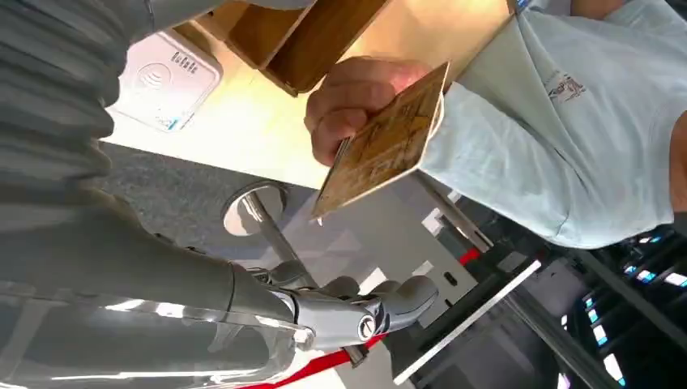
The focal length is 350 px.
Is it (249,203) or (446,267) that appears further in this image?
(249,203)

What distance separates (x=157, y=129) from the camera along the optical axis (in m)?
0.336

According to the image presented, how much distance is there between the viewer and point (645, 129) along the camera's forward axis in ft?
1.646

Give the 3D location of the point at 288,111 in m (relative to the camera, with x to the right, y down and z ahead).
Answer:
(-0.070, -0.106, 0.432)

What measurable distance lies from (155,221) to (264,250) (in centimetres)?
72.7

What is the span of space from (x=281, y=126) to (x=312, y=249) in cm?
201.9

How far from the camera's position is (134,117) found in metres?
0.308

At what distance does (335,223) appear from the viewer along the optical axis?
7.655ft

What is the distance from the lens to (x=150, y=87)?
29.2 centimetres

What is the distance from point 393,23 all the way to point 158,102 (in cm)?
28.9

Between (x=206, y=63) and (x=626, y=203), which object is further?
(x=626, y=203)

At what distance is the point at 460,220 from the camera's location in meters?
1.394

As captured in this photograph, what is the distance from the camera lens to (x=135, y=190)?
1287 mm

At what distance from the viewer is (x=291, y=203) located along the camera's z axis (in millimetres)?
1905

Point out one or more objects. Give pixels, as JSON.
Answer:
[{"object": "card", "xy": [381, 142]}]

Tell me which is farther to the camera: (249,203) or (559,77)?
(249,203)

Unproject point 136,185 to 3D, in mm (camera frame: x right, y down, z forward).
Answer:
(-760, -41, 1273)

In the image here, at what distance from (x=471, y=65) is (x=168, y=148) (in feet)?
1.695
